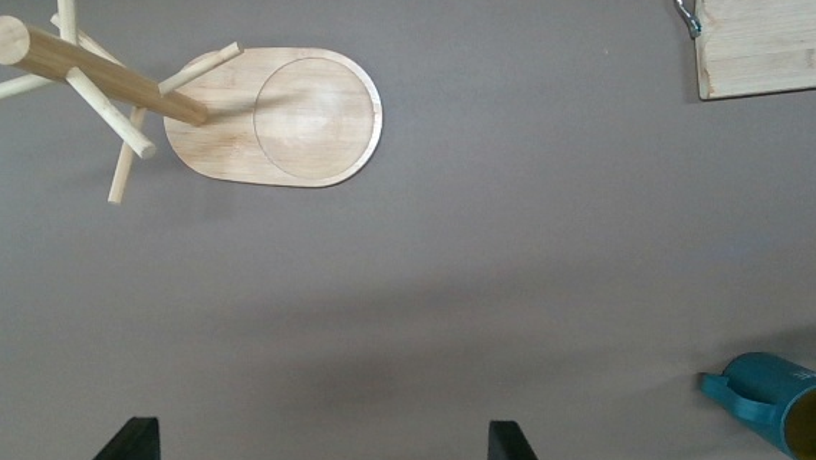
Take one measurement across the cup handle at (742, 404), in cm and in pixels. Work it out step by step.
Real size ~ 7.1 cm
Endpoints: (703, 380), (770, 421)
Size in the image = sqrt((770 - 703)**2 + (421 - 380)**2) = 79 px
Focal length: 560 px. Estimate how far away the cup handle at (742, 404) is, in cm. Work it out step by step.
Distance = focal length * real size / size in the image = 560 * 7.1 / 79 = 50.3 cm
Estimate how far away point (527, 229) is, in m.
0.559
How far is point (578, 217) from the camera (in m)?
0.556
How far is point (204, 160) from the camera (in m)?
0.562
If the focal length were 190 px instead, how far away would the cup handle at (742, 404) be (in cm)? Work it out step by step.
Distance = focal length * real size / size in the image = 190 * 7.1 / 79 = 17.1 cm
